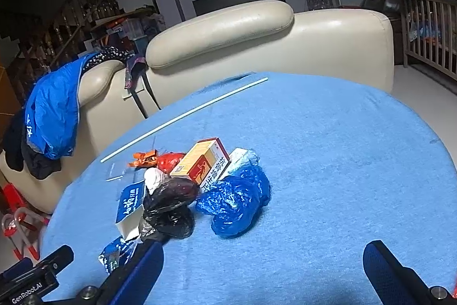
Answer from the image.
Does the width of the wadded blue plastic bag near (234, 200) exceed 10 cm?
no
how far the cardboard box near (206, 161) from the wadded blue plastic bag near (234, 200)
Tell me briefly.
About 9.8 cm, straight-line.
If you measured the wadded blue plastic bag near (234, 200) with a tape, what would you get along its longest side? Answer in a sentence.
It comes to about 9.7 cm.
